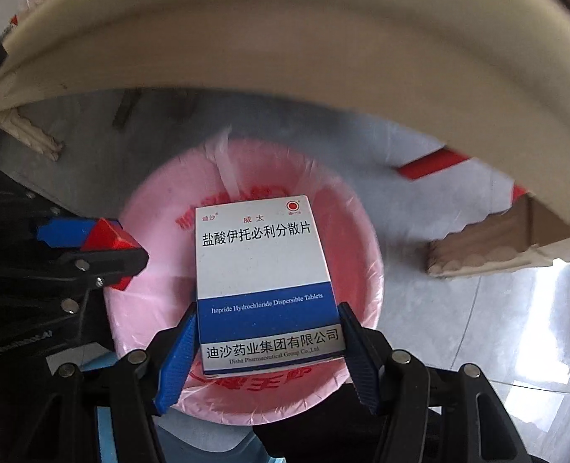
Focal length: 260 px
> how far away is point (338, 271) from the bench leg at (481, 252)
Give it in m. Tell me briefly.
Roughly 0.204 metres.
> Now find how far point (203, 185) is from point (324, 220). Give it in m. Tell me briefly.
Roughly 0.135 metres.
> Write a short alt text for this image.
A gripper holding a white and blue medicine box over a round pink bin.
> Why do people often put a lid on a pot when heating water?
A lid keeps heat in, so the water boils sooner.
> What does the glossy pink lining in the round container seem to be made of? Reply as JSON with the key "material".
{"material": "plastic"}
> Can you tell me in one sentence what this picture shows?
A gripper with dark fingers holds a white and blue medicine box with Chinese and English text above a round pink container lined with plastic, with a grey floor around it.
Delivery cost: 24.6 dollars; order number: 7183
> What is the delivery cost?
24.6 dollars
